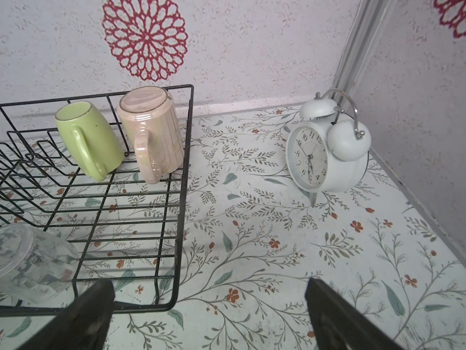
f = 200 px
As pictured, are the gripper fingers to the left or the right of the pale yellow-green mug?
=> right
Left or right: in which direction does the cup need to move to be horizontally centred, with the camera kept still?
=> right
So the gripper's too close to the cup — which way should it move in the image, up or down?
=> down
